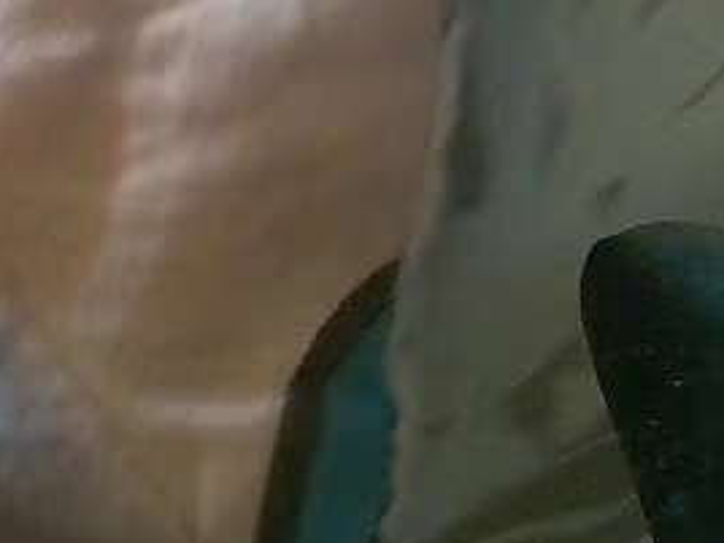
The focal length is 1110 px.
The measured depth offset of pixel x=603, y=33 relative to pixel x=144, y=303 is 1.7 inches.
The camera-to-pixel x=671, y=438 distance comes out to 3.6 inches.
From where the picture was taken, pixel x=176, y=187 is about 3.5 inches away.
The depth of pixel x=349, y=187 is 3.6 inches.
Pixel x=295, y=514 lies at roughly 4.0 inches from the camera.
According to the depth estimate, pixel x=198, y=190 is 3.5 inches from the camera.
